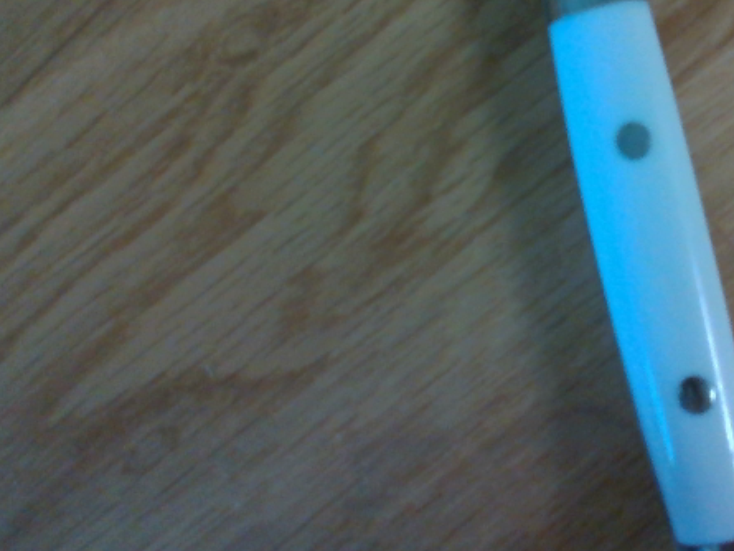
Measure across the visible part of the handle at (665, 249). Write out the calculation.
Actual span ~ 1.6 cm
Opposite edges: (598, 266), (710, 238)
Span in the image = sqrt((710 - 598)**2 + (266 - 238)**2) = 115 px
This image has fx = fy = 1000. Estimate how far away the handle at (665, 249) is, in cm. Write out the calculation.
Depth = focal length * actual span / span in the image = 1000 * 1.6 / 115 = 13.9 cm
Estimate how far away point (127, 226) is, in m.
0.147
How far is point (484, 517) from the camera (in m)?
0.146
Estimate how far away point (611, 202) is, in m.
0.136
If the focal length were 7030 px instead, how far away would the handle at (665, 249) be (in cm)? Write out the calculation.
Depth = focal length * actual span / span in the image = 7030 * 1.6 / 115 = 97.8 cm
